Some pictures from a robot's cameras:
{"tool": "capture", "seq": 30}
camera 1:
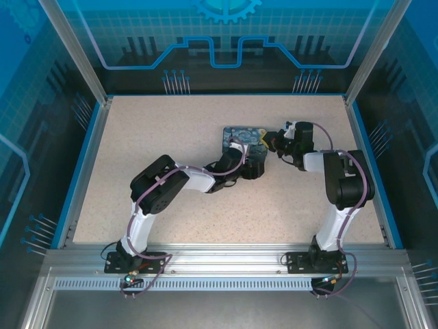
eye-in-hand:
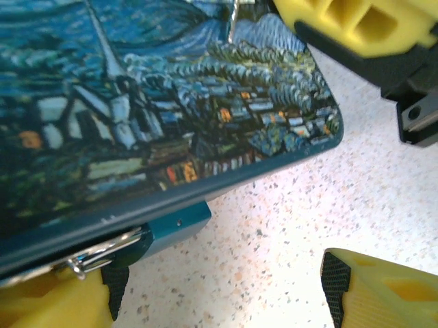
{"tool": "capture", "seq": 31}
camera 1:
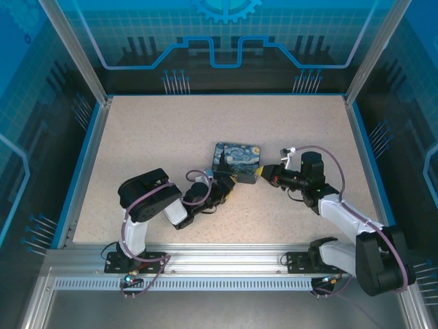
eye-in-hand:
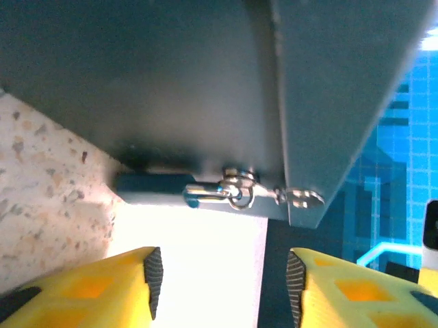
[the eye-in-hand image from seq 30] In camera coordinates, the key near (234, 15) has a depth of 0.077 m.
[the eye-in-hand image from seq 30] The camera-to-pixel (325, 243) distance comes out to 0.174 m.
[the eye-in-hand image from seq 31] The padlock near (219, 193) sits 0.083 m from the camera.
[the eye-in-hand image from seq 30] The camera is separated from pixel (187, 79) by 0.060 m.
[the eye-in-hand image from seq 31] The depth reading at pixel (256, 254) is 0.465 m.
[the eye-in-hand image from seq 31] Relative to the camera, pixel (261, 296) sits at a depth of 0.622 m.
